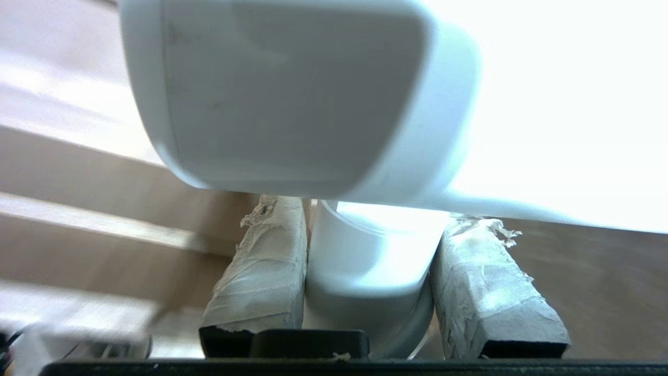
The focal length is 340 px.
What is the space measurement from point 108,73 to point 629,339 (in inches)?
21.25

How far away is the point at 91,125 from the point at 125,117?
0.118ft

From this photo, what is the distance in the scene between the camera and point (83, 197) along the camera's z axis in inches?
12.06

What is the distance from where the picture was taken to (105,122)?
0.359m

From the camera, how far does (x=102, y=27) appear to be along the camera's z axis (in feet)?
1.066

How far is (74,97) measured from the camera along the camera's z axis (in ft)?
1.126

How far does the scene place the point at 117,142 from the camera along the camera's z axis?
36.9 cm

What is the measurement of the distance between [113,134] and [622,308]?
524mm

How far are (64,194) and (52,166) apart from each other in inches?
1.82

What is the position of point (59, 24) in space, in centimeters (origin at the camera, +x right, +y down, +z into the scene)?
(-26.3, -15.6, 31.7)

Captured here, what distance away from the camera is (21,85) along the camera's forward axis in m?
0.330

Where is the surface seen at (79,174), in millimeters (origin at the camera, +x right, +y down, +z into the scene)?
(-253, -16, 329)

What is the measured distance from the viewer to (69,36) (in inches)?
12.68

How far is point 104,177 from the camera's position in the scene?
13.31 inches

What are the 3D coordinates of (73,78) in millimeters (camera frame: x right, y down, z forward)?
(-266, -112, 336)

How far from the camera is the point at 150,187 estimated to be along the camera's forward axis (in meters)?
0.355
